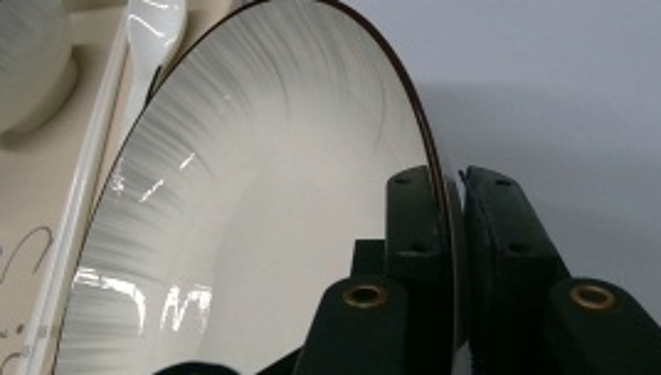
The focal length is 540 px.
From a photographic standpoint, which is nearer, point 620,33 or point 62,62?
point 620,33

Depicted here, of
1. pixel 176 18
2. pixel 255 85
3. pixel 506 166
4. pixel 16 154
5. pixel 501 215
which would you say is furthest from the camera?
pixel 16 154

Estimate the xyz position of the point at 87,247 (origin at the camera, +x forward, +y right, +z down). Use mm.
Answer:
(220, -92, 23)

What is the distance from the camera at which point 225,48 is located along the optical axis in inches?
7.84

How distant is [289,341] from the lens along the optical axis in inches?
7.18

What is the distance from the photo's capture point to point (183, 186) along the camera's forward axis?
222 mm

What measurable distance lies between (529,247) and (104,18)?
0.359 metres

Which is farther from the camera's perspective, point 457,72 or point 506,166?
point 457,72

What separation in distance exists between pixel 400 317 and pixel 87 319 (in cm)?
18.1

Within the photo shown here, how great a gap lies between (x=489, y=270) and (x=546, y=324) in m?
0.012

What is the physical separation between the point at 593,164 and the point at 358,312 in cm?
12.6

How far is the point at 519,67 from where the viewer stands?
0.195 meters

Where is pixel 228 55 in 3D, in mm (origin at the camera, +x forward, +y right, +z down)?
(200, -36, -48)

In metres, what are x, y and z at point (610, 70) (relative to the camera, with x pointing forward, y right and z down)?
(0.175, 0.097, -0.041)

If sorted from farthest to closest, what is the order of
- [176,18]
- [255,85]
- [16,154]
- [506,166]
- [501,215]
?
[16,154]
[176,18]
[255,85]
[506,166]
[501,215]

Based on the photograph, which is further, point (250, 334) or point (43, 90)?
point (43, 90)

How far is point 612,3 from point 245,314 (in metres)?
0.177

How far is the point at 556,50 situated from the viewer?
19.0 centimetres

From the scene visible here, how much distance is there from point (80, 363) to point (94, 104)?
6.46 inches

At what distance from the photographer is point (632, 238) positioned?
0.147m

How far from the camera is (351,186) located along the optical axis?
178mm

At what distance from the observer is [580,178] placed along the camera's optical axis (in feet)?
0.535

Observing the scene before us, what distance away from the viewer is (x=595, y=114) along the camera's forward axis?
0.560ft
